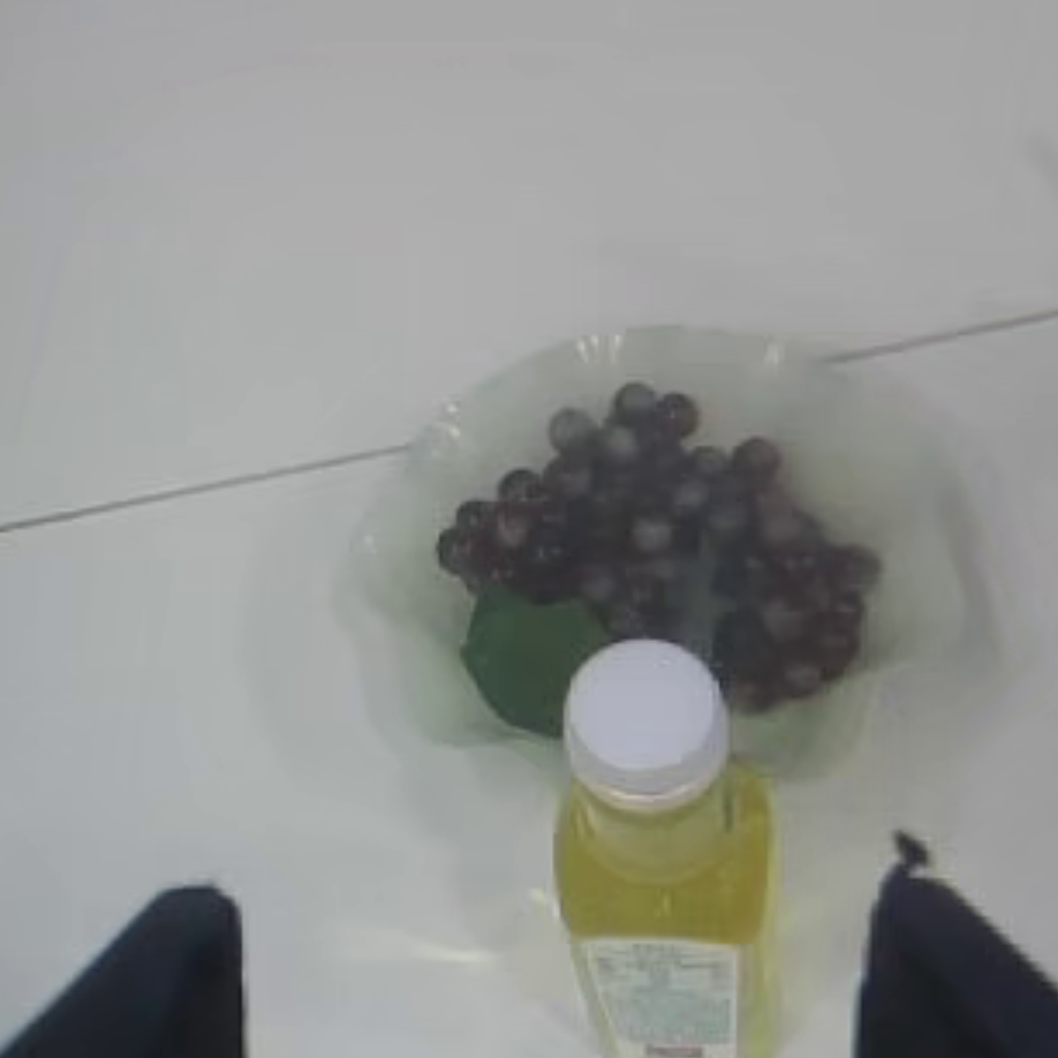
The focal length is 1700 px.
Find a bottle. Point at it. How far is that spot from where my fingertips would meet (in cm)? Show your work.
Where the fingertips would meet: pixel (548, 1000), depth ≈ 12.0 cm
Bottle: pixel (665, 845), depth ≈ 43.8 cm
Forward = object depth − fingertip depth = 43.8 − 12.0 = 31.8 cm
Right of the fingertips ≈ 3.6 cm
Down from the fingertips ≈ 4.4 cm
Distance = √(forward² + right² + down²) = √(31.8² + 3.6² + 4.4²) = 32.3 cm
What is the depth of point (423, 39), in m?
0.90
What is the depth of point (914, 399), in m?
0.72
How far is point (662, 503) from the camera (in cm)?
64.9
